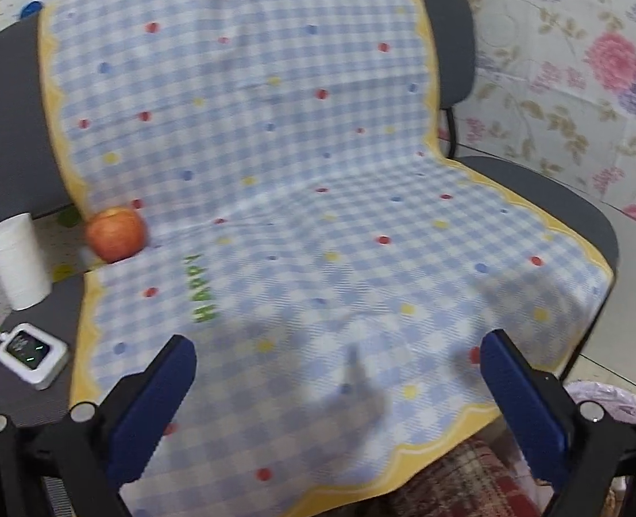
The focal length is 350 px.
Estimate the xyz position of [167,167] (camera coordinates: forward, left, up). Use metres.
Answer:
(0.426, 0.199, 0.118)

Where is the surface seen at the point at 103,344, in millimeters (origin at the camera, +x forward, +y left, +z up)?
(302, 216, -88)

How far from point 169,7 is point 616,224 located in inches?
33.66

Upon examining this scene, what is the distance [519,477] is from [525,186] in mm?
414

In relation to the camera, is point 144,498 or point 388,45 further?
point 388,45

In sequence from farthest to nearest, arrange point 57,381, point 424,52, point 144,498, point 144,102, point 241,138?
point 424,52, point 241,138, point 144,102, point 57,381, point 144,498

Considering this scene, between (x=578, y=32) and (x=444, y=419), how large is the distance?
66.2cm

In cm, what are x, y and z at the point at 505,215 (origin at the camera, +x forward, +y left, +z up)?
(41.6, -24.5, 5.4)

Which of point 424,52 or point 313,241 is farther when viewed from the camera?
point 424,52

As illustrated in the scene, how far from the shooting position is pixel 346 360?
26.4 centimetres

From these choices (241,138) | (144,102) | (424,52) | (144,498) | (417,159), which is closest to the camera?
(144,498)

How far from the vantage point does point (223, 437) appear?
225 millimetres

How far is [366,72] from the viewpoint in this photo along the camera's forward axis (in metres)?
0.478

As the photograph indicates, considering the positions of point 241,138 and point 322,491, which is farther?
point 241,138

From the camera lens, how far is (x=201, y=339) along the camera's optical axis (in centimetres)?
29.7

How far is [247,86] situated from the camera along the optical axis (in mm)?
427

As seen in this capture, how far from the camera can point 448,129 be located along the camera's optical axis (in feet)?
1.957

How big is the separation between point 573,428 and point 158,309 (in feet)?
1.162

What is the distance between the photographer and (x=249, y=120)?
0.448 m

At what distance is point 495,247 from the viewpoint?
37.0 cm

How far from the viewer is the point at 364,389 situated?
257mm

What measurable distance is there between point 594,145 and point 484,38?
309 millimetres

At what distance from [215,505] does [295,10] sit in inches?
21.84
